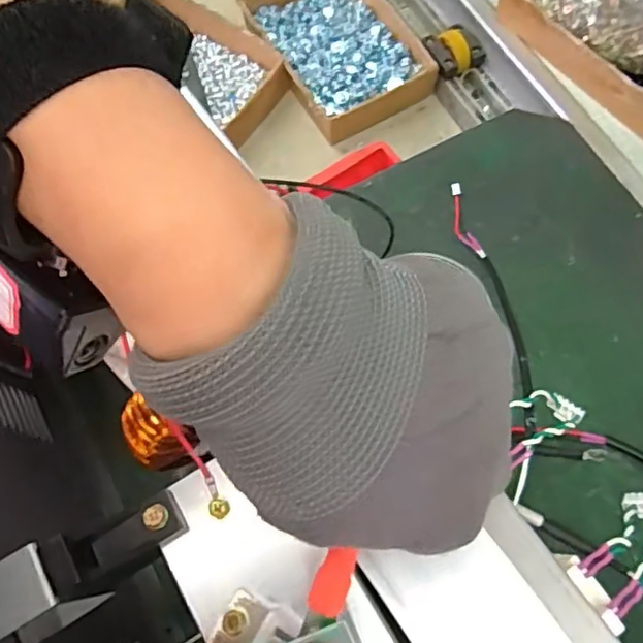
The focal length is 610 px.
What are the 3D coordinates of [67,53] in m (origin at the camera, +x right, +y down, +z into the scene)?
(-0.053, -0.057, 0.129)

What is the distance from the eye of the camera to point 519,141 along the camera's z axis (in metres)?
0.55

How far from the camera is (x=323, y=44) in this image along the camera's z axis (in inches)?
27.20

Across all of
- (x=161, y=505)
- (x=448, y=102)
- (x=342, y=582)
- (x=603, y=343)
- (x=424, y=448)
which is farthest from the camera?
(x=448, y=102)

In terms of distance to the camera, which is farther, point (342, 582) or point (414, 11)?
point (414, 11)

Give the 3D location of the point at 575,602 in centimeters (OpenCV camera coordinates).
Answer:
(9.2, 10.1, 22.0)

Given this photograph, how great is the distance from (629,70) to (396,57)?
252mm

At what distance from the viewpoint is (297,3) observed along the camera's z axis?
717mm

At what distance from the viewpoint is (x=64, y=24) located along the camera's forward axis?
131 mm

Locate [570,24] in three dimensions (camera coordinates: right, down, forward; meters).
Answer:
(0.235, -0.281, 0.546)

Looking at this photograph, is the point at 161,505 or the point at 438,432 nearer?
the point at 438,432

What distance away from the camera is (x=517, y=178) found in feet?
1.77

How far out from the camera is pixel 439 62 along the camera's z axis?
66.0 cm

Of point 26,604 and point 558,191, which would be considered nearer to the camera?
point 26,604

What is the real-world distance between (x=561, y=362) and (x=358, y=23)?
1.526 ft

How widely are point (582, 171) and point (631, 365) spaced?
18.1cm

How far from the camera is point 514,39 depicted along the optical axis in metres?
0.62

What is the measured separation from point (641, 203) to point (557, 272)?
4.42 inches

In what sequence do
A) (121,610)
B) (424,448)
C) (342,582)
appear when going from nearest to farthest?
(424,448) < (342,582) < (121,610)

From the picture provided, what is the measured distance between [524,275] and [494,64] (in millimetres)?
272

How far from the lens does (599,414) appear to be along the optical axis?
1.561ft

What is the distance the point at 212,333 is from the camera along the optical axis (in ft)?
0.42

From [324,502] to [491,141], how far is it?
48.7 centimetres
